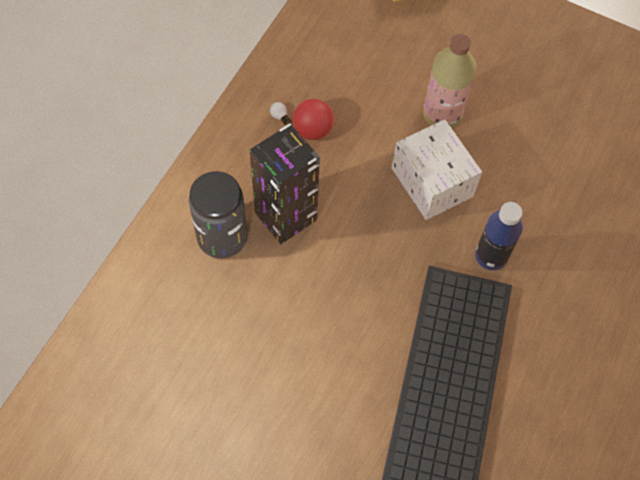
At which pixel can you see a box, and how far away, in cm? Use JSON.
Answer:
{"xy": [435, 169], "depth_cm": 143.4}

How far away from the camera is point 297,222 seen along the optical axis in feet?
4.714

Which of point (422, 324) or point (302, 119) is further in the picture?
point (302, 119)

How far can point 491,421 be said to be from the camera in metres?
1.352

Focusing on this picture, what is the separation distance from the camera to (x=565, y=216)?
1497 millimetres

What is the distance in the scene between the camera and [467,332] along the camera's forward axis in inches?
54.78

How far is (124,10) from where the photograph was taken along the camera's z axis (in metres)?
2.410

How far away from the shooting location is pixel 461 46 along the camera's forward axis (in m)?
1.399

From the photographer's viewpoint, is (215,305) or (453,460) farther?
(215,305)

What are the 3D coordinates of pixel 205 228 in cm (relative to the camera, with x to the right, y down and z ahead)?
(-16.5, -1.7, 135.6)

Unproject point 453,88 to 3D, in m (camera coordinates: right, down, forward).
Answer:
(0.207, -0.234, 1.454)

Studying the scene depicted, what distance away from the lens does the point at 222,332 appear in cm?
140.1

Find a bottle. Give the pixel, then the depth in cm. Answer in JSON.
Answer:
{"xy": [499, 237], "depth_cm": 135.7}

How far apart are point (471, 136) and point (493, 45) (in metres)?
0.193

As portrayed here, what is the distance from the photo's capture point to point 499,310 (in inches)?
55.42

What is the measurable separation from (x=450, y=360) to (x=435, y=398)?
0.062 metres

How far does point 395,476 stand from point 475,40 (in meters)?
0.775

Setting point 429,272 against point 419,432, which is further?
point 429,272

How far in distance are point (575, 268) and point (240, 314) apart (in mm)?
523
